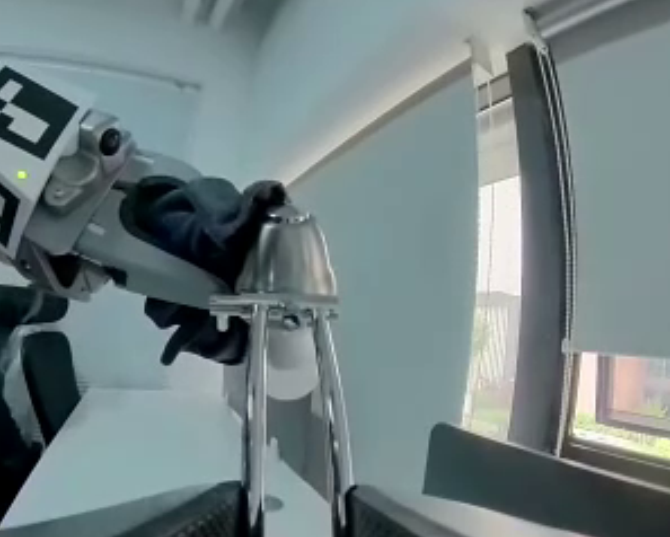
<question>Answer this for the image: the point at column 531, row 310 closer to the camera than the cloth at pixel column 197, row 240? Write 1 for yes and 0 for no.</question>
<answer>0</answer>
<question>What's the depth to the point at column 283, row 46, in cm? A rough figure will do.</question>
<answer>It's about 151 cm away.</answer>
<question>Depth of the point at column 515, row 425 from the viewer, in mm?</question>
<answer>That's 578 mm.</answer>
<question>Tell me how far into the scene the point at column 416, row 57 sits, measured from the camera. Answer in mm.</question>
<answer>785 mm from the camera.</answer>
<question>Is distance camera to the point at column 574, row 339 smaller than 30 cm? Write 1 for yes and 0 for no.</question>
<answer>0</answer>
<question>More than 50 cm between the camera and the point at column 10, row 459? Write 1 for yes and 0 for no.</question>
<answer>1</answer>
